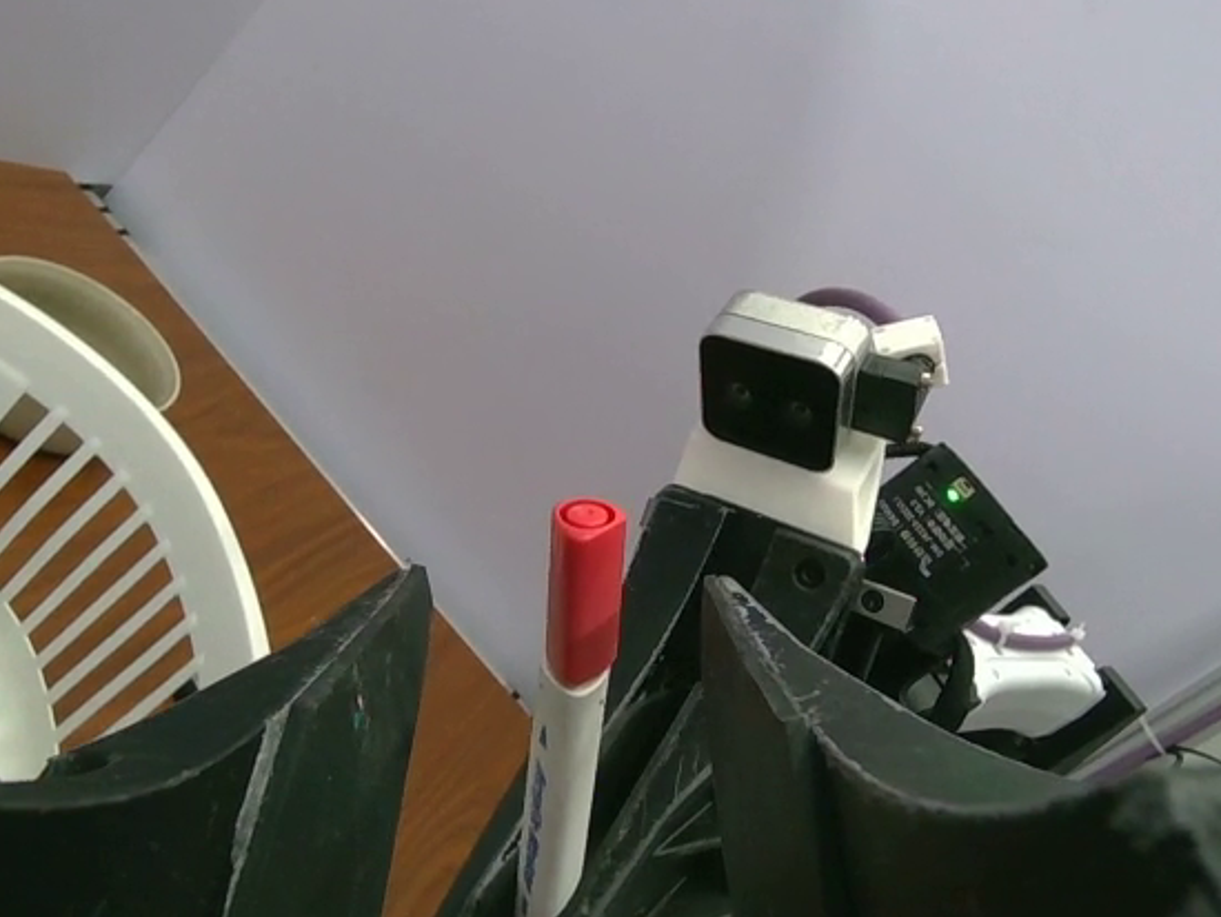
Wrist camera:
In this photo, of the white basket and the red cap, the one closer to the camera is the red cap.
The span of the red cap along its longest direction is 3.3 cm.
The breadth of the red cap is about 1.2 cm.
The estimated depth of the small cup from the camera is 62.2 cm.
